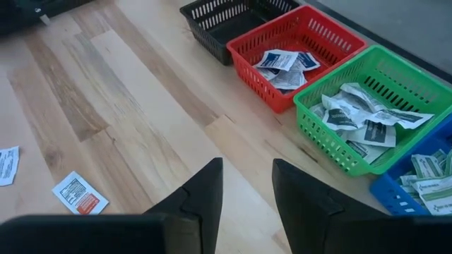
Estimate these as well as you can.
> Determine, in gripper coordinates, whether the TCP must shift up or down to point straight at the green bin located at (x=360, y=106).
Shift down.
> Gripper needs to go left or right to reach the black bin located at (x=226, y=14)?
The answer is left.
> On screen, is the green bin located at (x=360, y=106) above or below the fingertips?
In the photo, the green bin located at (x=360, y=106) is above the fingertips.
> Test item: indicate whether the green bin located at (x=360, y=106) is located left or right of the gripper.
Right, that's it.
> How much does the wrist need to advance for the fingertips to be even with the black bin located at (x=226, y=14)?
34.6 cm from the fingertips.
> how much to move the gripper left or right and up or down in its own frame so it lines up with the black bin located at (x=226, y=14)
Shift 1.1 cm left and 10.0 cm up.
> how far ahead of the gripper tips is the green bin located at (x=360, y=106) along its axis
Something like 18.6 cm.
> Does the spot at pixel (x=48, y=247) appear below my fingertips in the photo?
Yes.
